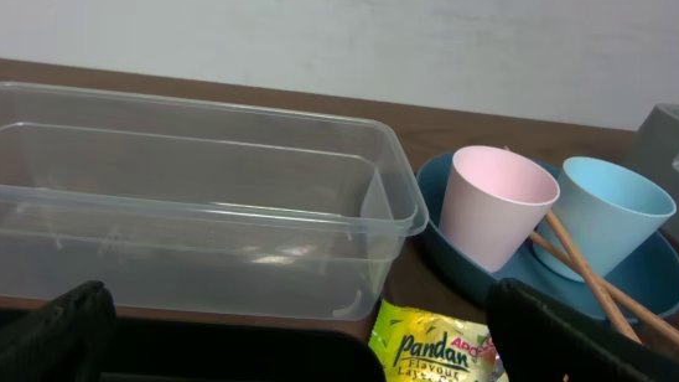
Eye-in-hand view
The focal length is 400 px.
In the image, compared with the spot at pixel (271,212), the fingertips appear lower.
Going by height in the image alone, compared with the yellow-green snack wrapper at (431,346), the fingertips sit higher.
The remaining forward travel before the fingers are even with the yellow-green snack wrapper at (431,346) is 9.3 centimeters.
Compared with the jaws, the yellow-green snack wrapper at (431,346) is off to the right.
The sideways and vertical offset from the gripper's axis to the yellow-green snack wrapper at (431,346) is 8.0 centimeters to the right and 13.1 centimeters down.
